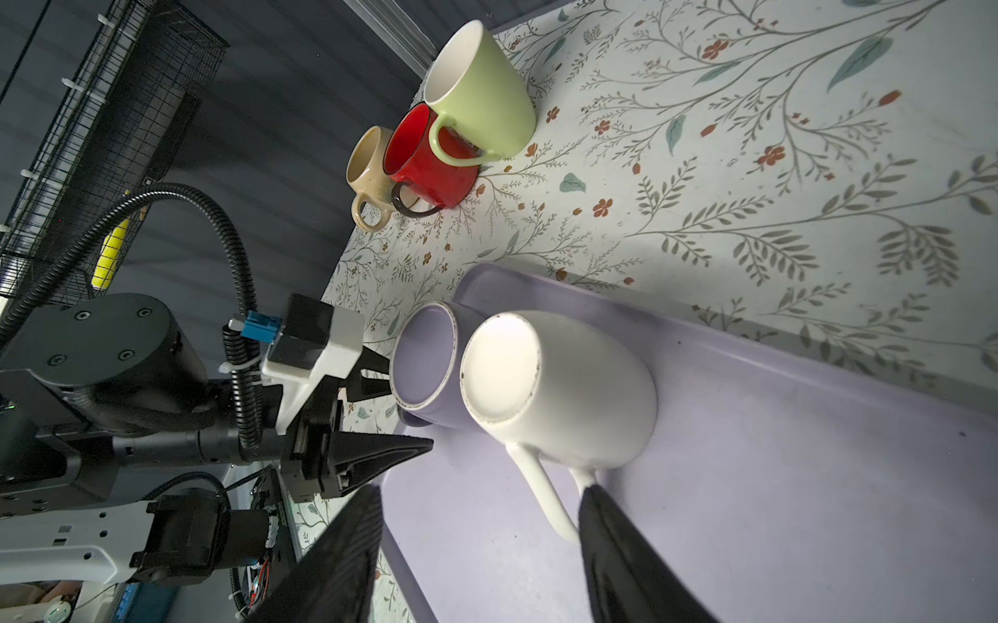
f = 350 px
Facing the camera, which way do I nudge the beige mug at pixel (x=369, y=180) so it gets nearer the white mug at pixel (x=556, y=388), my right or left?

Left

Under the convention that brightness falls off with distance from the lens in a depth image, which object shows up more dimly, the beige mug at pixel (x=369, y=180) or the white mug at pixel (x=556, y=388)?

The beige mug

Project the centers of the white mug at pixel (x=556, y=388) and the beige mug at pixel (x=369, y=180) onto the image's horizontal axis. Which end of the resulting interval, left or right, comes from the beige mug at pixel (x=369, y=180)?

Left

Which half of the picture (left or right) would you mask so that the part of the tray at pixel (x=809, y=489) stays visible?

Left

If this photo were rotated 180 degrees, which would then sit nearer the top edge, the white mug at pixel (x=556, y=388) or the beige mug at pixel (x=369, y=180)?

The white mug

